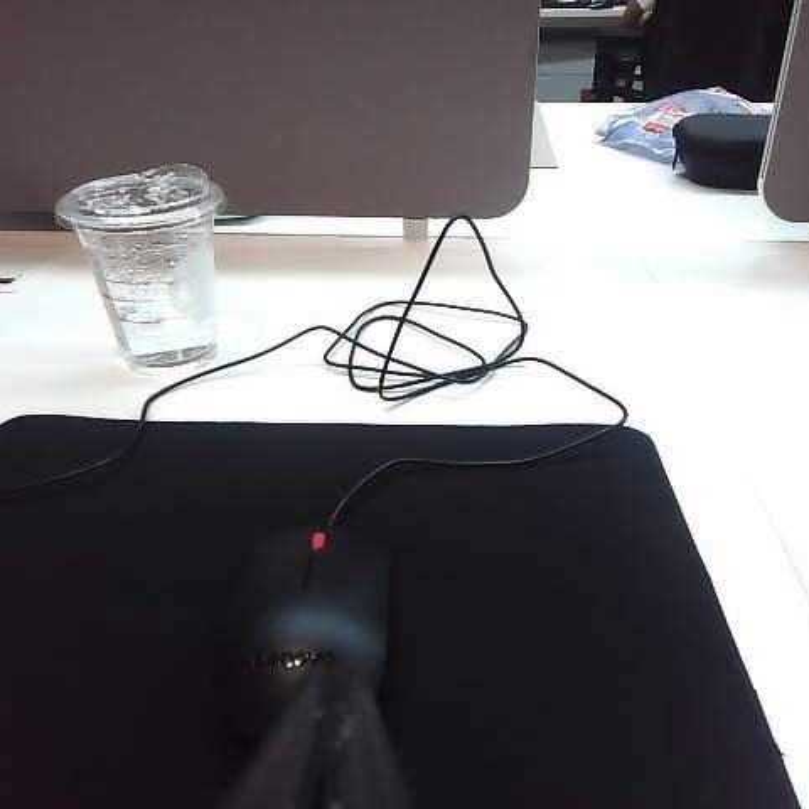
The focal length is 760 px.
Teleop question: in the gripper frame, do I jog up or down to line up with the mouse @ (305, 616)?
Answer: down
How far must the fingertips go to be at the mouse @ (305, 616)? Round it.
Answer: 0.17 m
